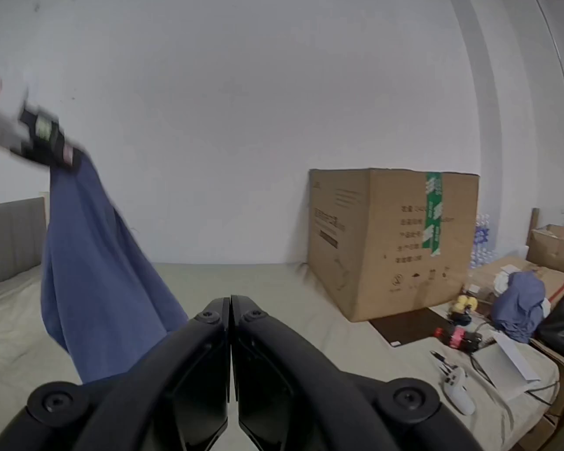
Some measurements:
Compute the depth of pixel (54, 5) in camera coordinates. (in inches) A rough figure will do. About 27 in from the camera.
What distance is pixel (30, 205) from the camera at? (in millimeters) Approximately 823 mm.
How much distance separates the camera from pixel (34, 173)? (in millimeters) I'd estimate 942 mm.
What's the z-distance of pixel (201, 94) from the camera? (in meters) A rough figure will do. About 1.07 m from the camera.
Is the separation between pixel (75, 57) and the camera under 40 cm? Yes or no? No.
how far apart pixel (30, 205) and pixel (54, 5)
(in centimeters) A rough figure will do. The distance is about 144 cm.
